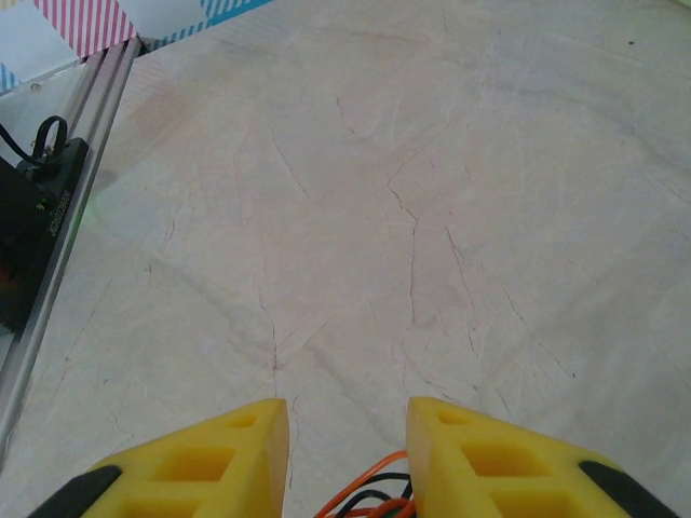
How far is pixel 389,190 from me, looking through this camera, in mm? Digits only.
241
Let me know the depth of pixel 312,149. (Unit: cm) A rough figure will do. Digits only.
28
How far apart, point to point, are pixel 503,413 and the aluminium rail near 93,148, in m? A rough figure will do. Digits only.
0.40
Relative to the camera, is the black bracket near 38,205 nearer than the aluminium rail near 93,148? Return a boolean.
True
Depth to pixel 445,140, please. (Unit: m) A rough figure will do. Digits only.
0.25
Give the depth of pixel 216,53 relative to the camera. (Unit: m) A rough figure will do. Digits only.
0.42
